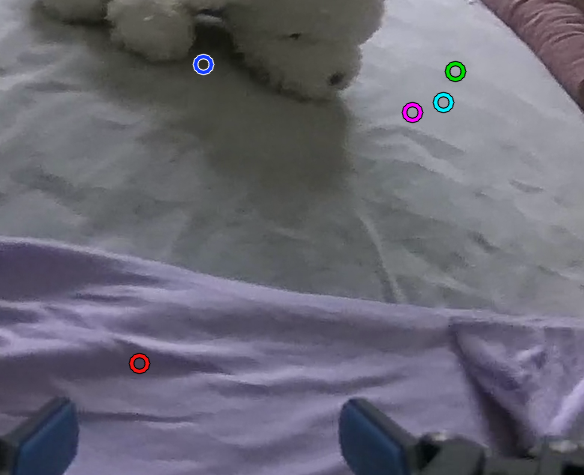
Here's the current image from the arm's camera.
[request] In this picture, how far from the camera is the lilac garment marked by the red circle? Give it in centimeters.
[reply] 19.7 cm.
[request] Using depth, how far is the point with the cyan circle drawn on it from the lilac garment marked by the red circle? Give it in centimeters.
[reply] 45.1 cm.
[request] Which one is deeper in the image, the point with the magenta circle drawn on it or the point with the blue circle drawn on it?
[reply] The point with the magenta circle drawn on it.
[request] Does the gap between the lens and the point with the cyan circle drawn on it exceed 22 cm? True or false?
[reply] True.
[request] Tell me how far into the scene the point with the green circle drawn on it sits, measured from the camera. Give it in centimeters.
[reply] 65.5 cm.
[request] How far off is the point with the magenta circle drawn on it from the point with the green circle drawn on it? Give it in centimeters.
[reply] 20.6 cm.
